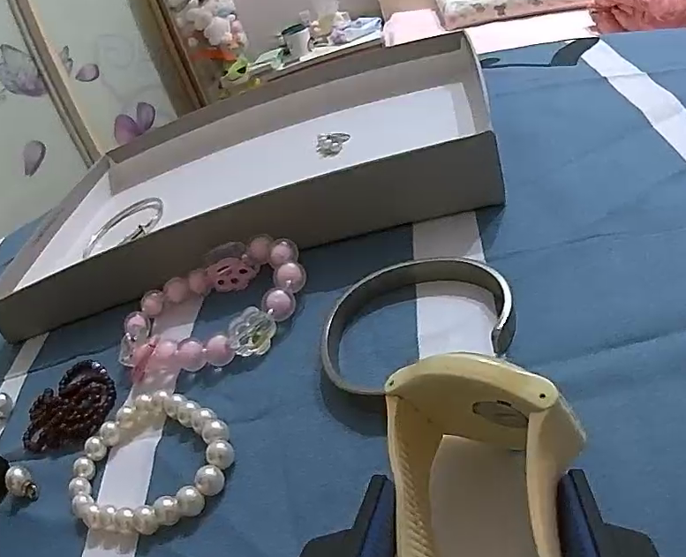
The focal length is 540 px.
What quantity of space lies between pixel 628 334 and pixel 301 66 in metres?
1.959

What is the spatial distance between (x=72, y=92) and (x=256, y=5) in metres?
0.936

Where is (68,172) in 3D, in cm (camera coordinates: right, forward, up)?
(-85.8, 150.5, 34.0)

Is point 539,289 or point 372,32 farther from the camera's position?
point 372,32

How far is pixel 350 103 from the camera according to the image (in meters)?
0.399

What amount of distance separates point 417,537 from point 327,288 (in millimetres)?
129

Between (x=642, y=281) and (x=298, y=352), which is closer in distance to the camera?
(x=642, y=281)

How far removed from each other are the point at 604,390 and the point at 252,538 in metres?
0.112

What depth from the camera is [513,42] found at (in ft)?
4.534

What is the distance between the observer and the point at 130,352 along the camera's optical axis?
0.234 meters

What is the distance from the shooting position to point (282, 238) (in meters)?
0.250

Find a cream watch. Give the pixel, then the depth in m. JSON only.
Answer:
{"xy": [484, 513], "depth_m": 0.126}

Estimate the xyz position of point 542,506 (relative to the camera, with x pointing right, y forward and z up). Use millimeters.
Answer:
(37, 92, -43)

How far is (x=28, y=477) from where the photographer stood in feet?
0.674

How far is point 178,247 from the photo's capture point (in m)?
0.259

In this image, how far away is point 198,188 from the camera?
0.382m

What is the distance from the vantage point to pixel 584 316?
0.538ft

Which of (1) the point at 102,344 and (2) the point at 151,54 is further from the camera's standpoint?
(2) the point at 151,54
